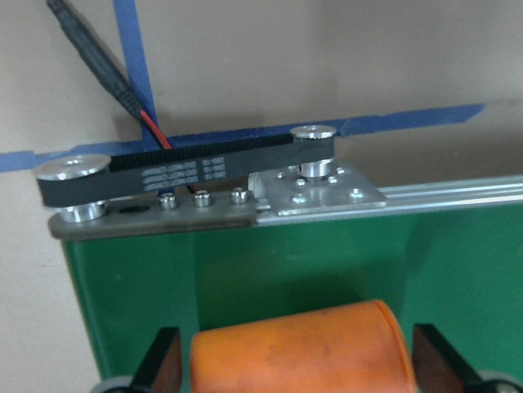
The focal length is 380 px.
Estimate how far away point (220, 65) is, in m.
0.195
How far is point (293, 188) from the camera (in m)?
0.172
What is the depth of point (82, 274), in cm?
15.1
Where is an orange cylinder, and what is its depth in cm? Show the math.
Location: (346, 348)
Opposite edges: (192, 346), (405, 346)
Size in the image = 405 − 192 = 213 px
Physical size ≈ 8.3 cm
Depth = focal length × physical size ÷ size in the image = 380 × 8.3 ÷ 213 = 14.8 cm
